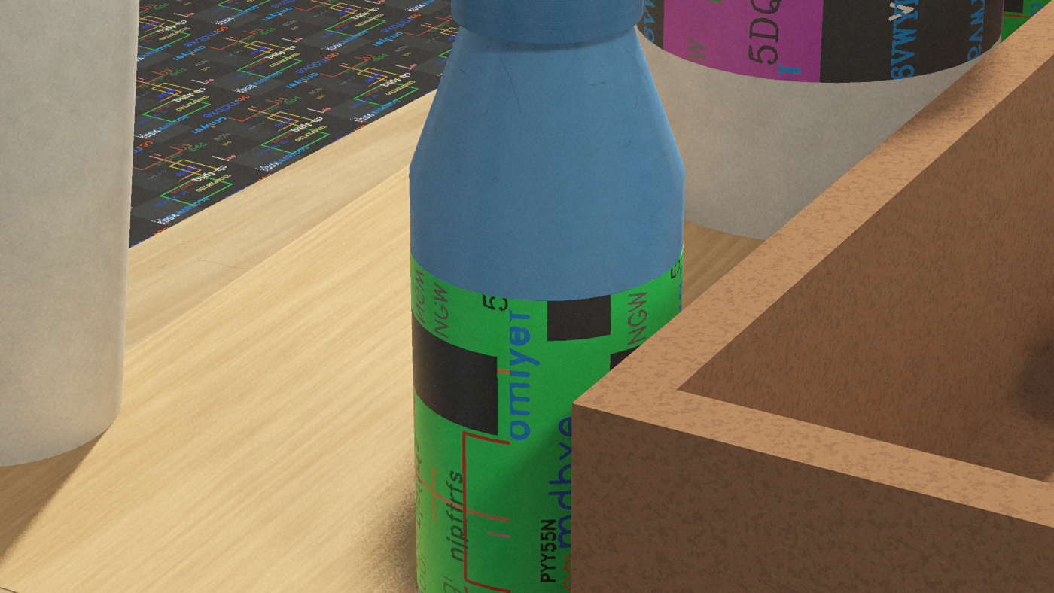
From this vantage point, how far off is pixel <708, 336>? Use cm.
Around 40.8 centimetres.
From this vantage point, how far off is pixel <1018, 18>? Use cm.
Around 67.9 centimetres.
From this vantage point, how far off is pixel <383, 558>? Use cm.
Around 49.5 centimetres.
